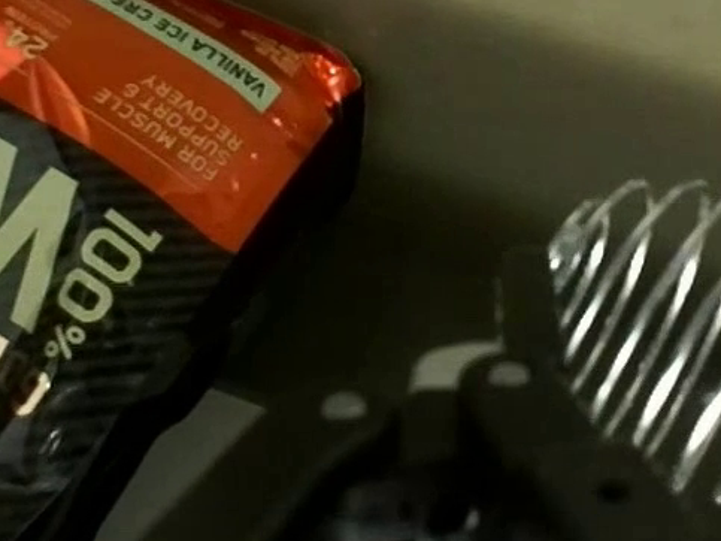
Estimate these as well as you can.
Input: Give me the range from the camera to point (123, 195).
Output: About 399 mm
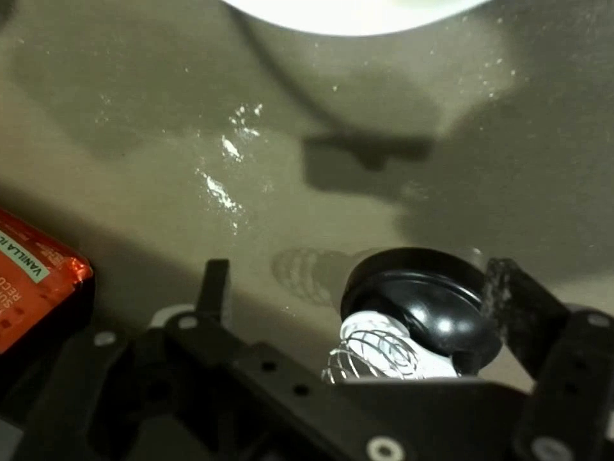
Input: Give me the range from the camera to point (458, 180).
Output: About 240 mm
